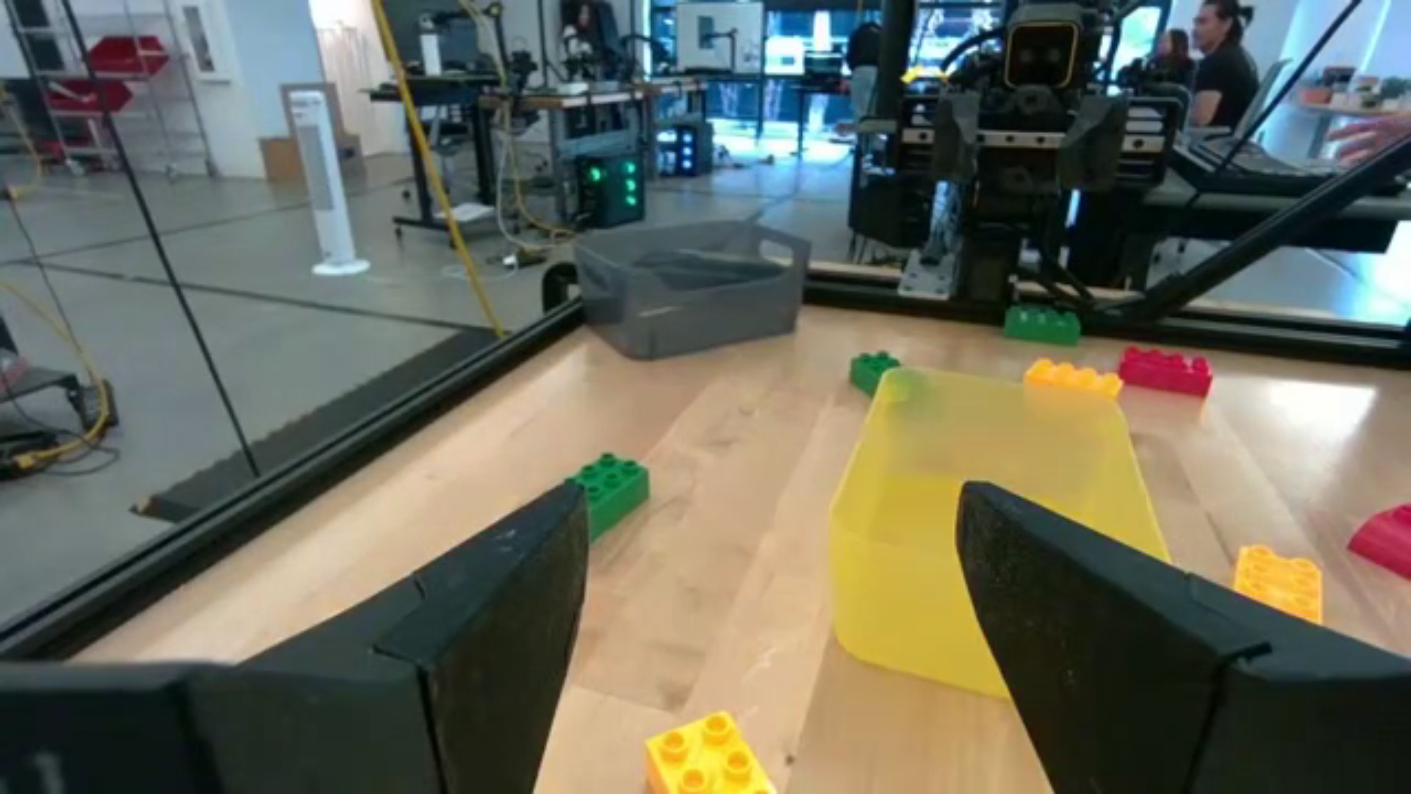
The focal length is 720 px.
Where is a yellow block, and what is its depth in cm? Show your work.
Pixel: (702, 762)
Endpoints: (647, 753), (752, 753)
Span in pixels = 752 - 647 = 105 px
Actual span ≈ 3.5 cm
Depth = focal length × actual span / span in pixels = 720 × 3.5 / 105 = 24.0 cm
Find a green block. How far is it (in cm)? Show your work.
Pixel: (614, 481)
Endpoints: (589, 465), (626, 515)
Span in pixels = √((626 - 589)² + (515 - 465)²) = 62 px
Actual span ≈ 3.4 cm
Depth = focal length × actual span / span in pixels = 720 × 3.4 / 62 = 39.5 cm
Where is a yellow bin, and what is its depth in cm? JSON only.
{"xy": [962, 428], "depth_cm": 41.4}
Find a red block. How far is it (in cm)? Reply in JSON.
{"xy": [1154, 371], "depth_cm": 54.9}
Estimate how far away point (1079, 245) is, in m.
1.02
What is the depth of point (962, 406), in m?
0.41
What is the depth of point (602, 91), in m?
3.91
